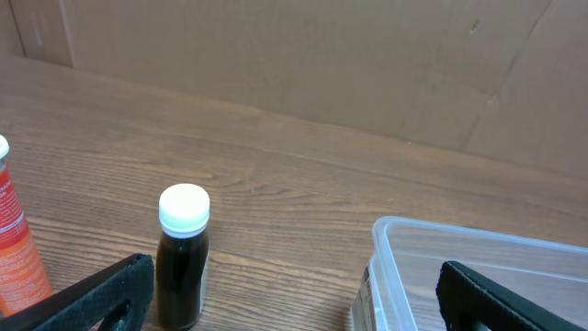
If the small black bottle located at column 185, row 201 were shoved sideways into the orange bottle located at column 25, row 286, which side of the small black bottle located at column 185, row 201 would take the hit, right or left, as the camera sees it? left
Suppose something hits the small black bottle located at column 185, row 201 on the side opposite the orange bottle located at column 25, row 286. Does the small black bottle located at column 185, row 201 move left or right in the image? left
